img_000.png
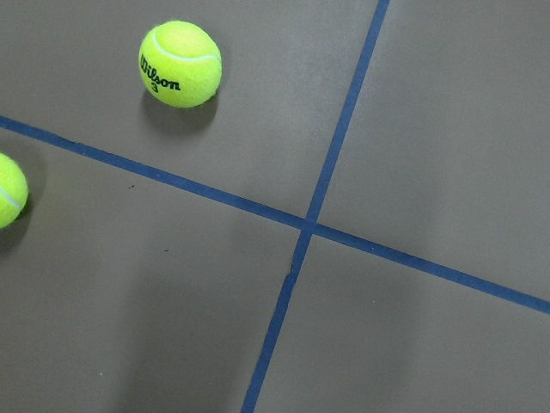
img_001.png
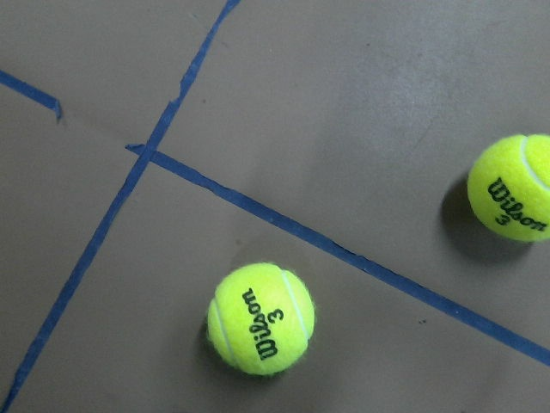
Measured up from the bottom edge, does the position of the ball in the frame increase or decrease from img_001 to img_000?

Increase.

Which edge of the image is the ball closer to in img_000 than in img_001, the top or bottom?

Top.

